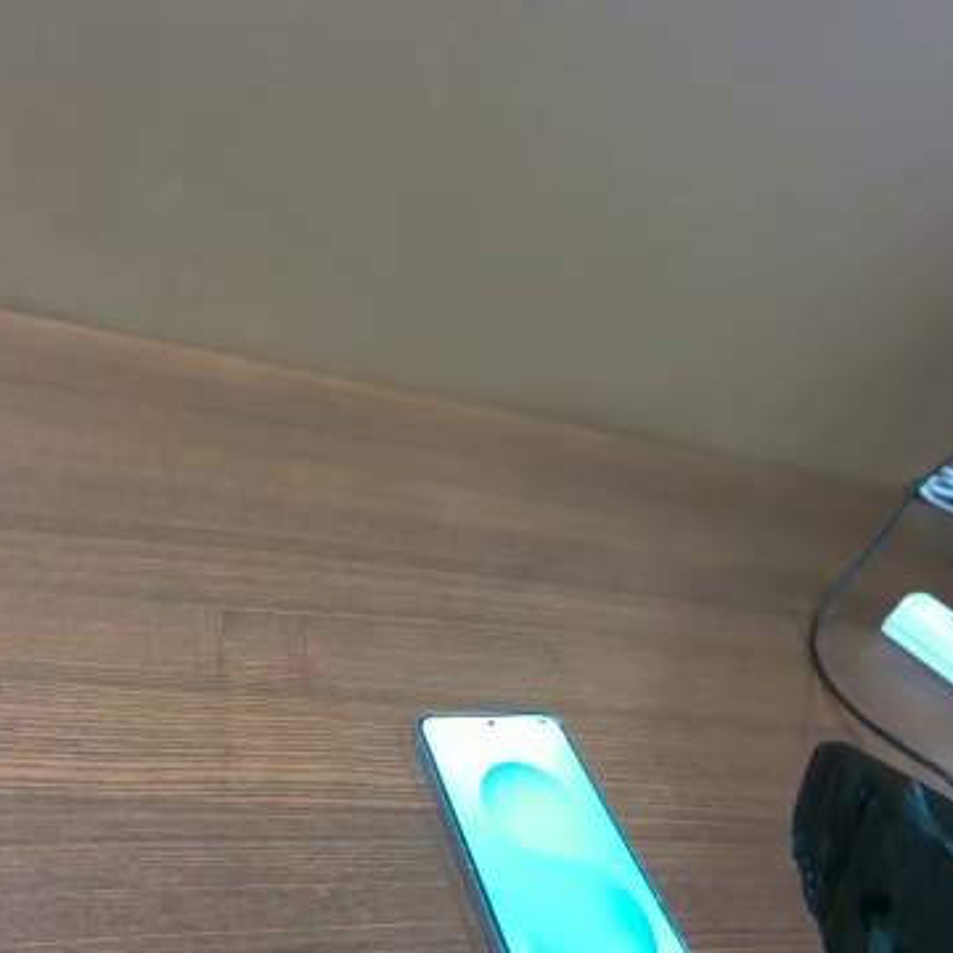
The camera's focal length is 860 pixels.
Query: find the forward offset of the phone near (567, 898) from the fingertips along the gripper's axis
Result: 13.5cm
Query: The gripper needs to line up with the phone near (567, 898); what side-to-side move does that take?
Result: 6.1cm to the right
